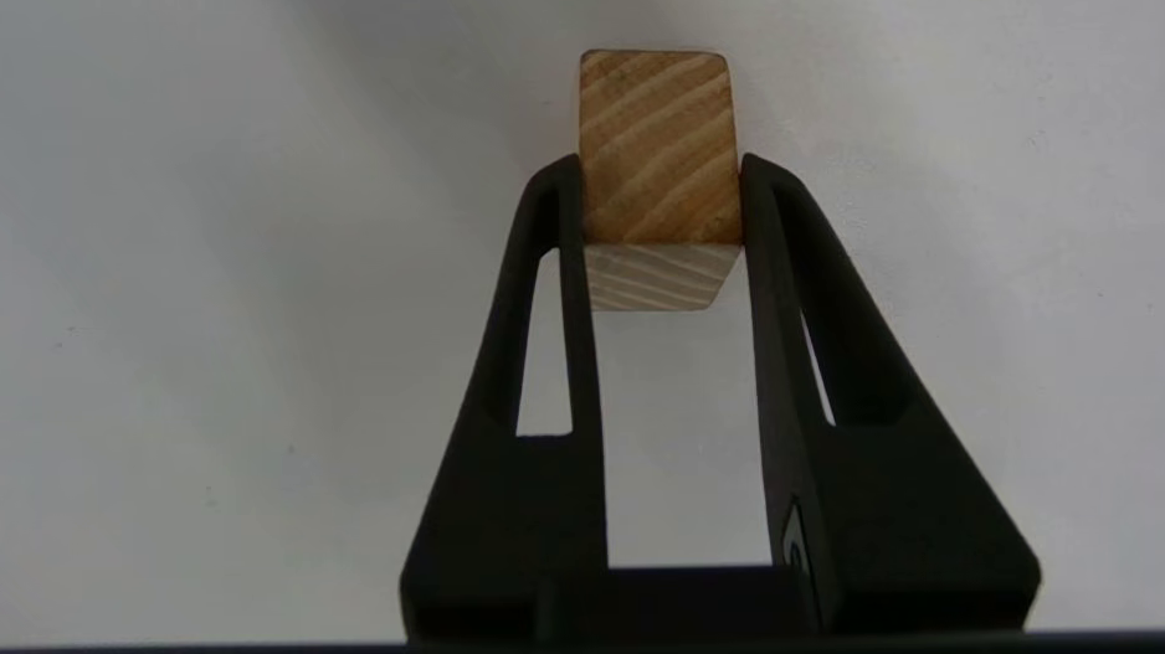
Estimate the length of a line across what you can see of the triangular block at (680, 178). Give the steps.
Real size ≈ 2.3 cm
Edges: (583, 182), (738, 176)
Size in pixels = √((738 − 583)² + (182 − 176)²) = 155 px
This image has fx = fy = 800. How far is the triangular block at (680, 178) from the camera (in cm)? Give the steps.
Depth = focal length × real size / size in pixels = 800 × 2.3 / 155 = 11.9 cm
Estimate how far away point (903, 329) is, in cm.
16.4
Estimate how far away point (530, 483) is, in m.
0.077
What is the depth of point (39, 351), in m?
0.145
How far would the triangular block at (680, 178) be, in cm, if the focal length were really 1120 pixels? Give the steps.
Depth = focal length × real size / size in pixels = 1120 × 2.3 / 155 = 16.6 cm
